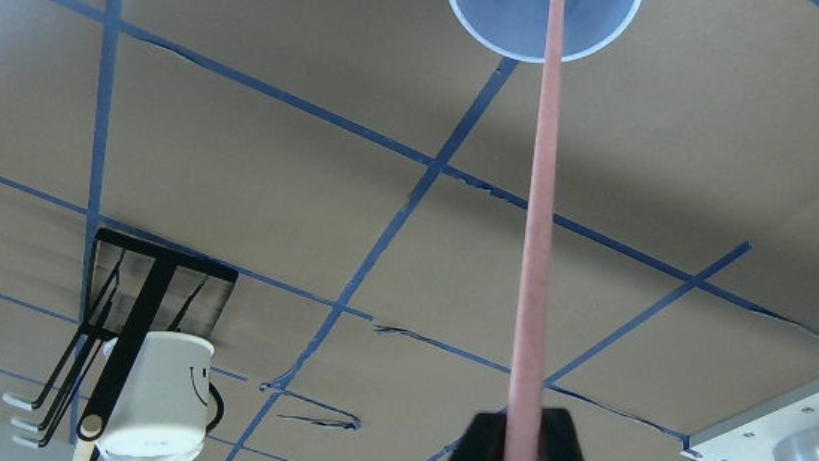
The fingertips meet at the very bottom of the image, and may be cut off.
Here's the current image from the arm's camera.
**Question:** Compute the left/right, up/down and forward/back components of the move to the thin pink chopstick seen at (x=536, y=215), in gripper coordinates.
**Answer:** Right 0.8 cm; up 5.2 cm; forward 3.0 cm.

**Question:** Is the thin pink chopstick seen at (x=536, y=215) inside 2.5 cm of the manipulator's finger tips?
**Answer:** No.

